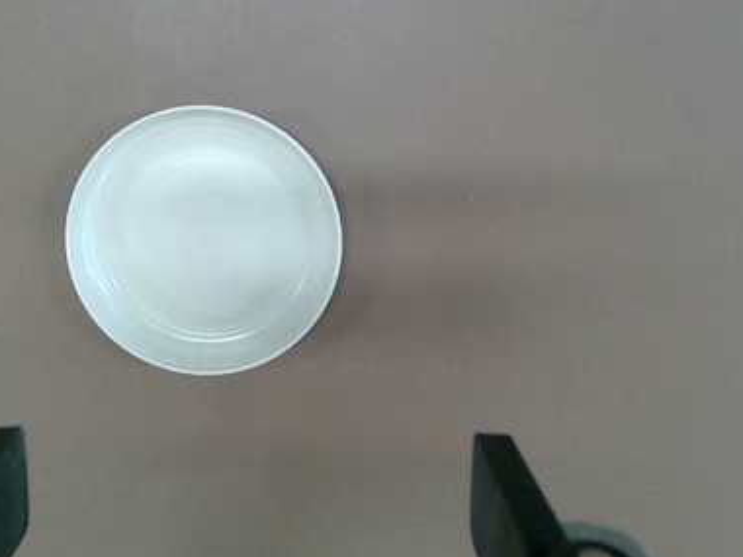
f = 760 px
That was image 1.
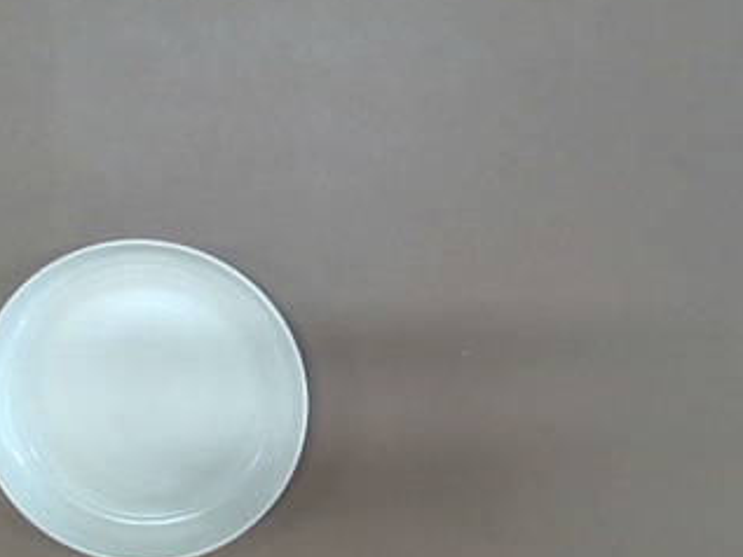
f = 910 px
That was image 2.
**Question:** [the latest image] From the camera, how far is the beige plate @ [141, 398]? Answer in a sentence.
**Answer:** The distance between the lens and the beige plate @ [141, 398] is 55.9 cm.

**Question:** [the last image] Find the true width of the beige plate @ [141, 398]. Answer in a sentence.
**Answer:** The real width of the beige plate @ [141, 398] is roughly 19.8 cm.

